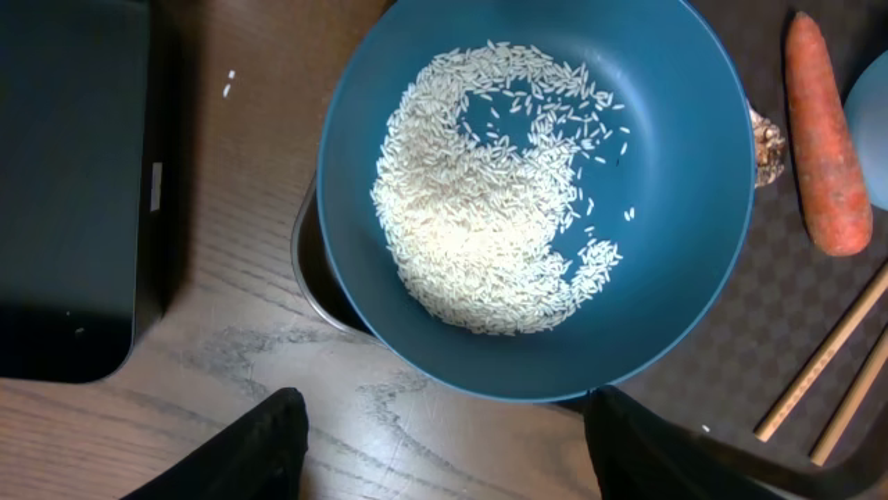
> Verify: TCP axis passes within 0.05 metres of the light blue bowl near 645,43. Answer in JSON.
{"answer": false}
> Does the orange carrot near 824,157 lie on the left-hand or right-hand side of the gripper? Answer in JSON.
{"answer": "right"}
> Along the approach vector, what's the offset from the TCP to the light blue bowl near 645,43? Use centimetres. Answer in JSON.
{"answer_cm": 16.8}
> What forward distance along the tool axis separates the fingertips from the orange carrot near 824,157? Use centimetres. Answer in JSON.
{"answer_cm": 17.0}
